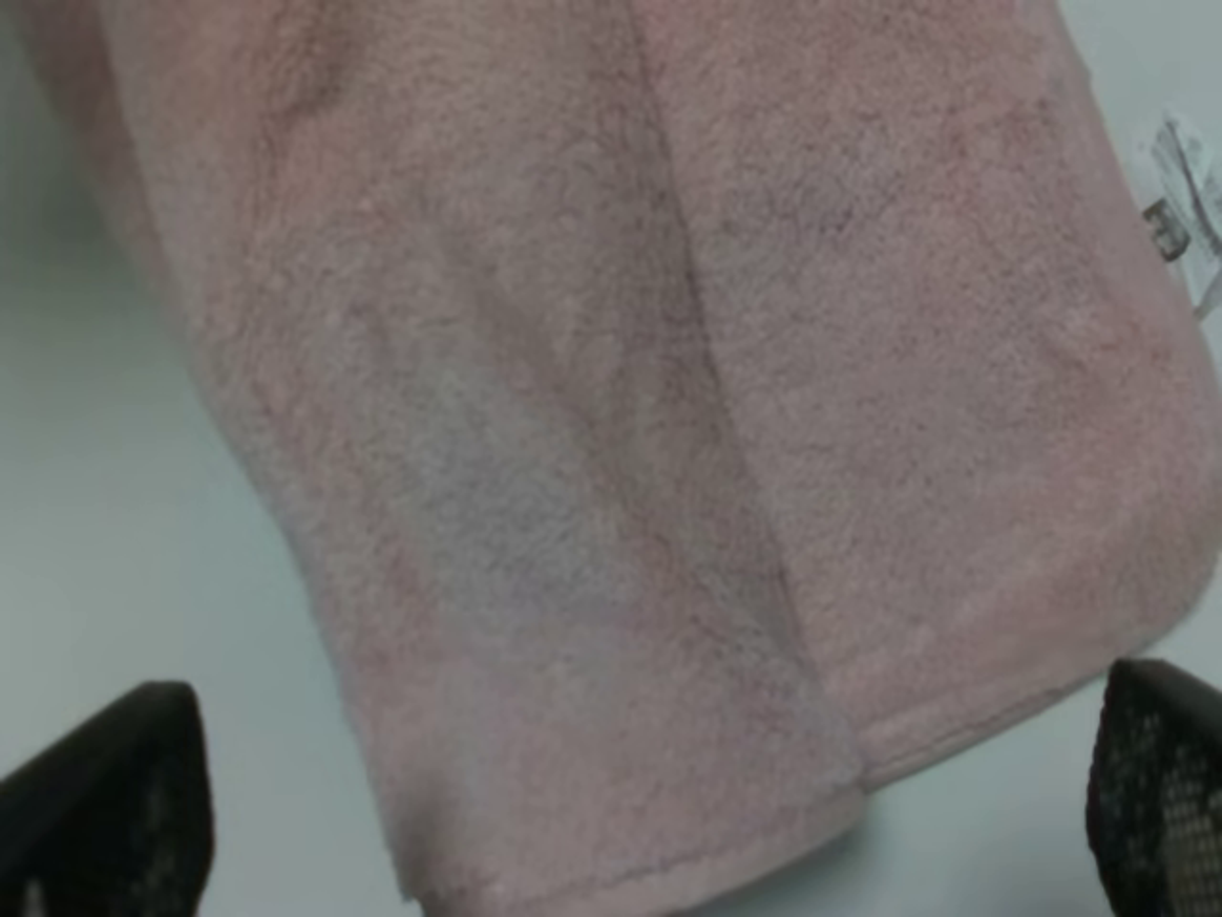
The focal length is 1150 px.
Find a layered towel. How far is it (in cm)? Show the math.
Pixel: (669, 423)
Endpoints: (260, 494), (1098, 115)
Size in the image = sqrt((1098 - 260)^2 + (494 - 115)^2) = 920 px
Physical size: about 16.0 cm
Depth = focal length * physical size / size in the image = 1150 * 16.0 / 920 = 20.0 cm
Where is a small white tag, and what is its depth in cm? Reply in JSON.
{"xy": [1184, 213], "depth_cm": 21.0}
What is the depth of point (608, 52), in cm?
18.7
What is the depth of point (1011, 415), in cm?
21.0
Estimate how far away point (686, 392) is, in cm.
19.9
